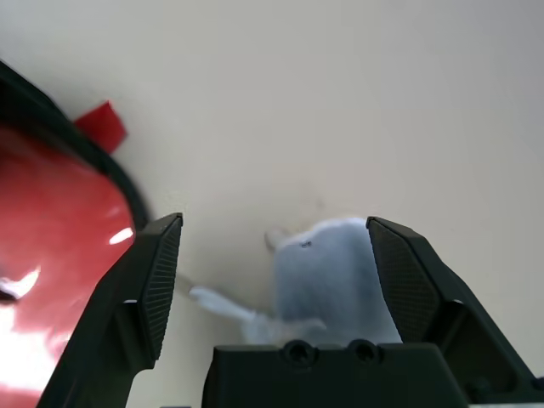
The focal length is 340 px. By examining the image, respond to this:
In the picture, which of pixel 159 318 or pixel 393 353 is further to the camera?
pixel 159 318

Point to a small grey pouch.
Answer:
(331,268)

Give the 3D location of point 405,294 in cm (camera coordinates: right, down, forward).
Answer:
(4.3, 2.8, 10.3)

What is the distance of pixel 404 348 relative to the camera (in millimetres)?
65

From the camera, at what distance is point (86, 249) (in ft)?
0.675

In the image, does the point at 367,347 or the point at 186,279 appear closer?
the point at 367,347

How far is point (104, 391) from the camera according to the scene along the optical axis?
2.75 inches

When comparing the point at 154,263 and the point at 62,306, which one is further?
the point at 62,306

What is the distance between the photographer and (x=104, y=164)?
21.0 cm

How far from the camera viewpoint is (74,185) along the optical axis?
212mm

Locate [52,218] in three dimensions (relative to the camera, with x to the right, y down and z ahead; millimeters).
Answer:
(-133, 9, 206)

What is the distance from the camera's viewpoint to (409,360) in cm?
6.2

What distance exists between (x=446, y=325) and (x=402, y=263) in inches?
0.91

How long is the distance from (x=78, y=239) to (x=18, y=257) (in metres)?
0.034

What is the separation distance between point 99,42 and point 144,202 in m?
0.112

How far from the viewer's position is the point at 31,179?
8.14 inches

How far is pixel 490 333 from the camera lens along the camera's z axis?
7.4 cm

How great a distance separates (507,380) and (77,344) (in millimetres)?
89
